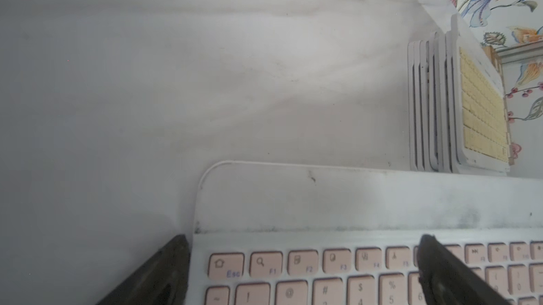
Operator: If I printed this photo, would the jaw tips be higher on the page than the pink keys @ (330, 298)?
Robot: yes
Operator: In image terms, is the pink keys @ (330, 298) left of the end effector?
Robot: no
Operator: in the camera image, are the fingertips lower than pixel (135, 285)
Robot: no
